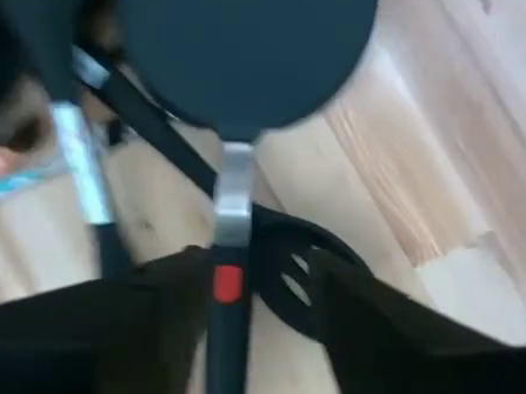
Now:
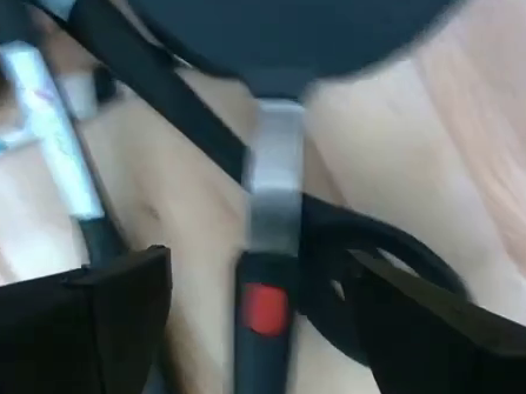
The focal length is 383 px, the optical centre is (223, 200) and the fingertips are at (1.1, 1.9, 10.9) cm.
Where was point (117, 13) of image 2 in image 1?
[129, 84]
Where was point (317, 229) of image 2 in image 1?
[263, 228]
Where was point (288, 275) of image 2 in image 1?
[244, 257]
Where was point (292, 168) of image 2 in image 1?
[246, 188]
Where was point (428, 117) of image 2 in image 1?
[339, 154]
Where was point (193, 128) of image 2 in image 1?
[181, 161]
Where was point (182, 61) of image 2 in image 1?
[172, 116]
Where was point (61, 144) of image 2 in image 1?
[88, 170]
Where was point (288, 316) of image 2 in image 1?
[245, 290]
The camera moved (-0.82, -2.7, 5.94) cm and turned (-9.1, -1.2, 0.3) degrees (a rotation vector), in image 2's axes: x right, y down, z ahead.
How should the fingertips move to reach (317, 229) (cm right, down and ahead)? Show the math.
In image 1: (263, 228)
Lens distortion: small
Corrected for the turn = (263, 228) rotated by (9.1, 1.2, -0.3) degrees = (271, 167)
Disparity in y = 167 - 229 = -62 px
Pixels from centre = 167 - 200 = -33 px
Depth = (focal length × move down - pixels from centre × move ahead) / disparity = (383 × (-2.7) - (-33) × 5.94) / (-62) = (-1034.1 - (-196.02)) / (-62) = -838.08 / (-62) = 13.5 cm
Right of the camera = (x - centre x) × depth / focal length = (317 - 223) × 13.5 / 383 = 3.3 cm
Down from the camera = (y - centre y) × depth / focal length = (229 - 200) × 13.5 / 383 = 1.0 cm
From the fingertips = (right, down, depth) - fingertips = (3.3, 1.0, 13.5) - (1.1, 1.9, 10.9) = (2.2, -0.9, 2.6) cm
Between the fingers? no
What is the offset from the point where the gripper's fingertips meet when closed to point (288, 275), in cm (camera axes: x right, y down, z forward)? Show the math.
In image 1: (244, 257)
Lens distortion: small
Corrected for the turn = (244, 257) rotated by (9.1, 1.2, -0.3) degrees = (252, 196)
Disparity in y = 196 - 275 = -79 px
Pixels from centre = 196 - 200 = -4 px
Depth = (focal length × move down - pixels from centre × move ahead) / disparity = (383 × (-2.7) - (-4) × 5.94) / (-79) = (-1034.1 - (-23.76)) / (-79) = -1010.34 / (-79) = 12.8 cm
Right of the camera = (x - centre x) × depth / focal length = (288 - 223) × 12.8 / 383 = 2.2 cm
Down from the camera = (y - centre y) × depth / focal length = (275 - 200) × 12.8 / 383 = 2.5 cm
From the fingertips = (right, down, depth) - fingertips = (2.2, 2.5, 12.8) - (1.1, 1.9, 10.9) = (1.1, 0.6, 1.9) cm
Between the fingers? no
